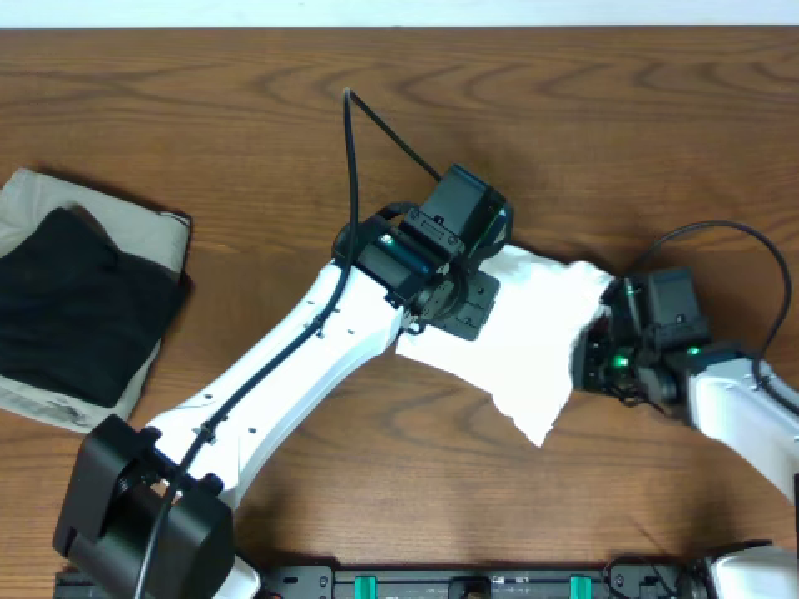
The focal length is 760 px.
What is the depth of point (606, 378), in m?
0.813
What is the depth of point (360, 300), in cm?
51.0
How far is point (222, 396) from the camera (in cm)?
45.2
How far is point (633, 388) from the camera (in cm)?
78.3
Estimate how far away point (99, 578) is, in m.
0.451
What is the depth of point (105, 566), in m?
0.448
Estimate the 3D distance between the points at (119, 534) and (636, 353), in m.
0.524
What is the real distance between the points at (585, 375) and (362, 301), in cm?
37.5
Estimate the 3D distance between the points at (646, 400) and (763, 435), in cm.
29.4
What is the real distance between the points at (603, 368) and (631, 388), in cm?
4.0
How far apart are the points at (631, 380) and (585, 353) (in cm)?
5.9
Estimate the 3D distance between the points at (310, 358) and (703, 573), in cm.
45.1
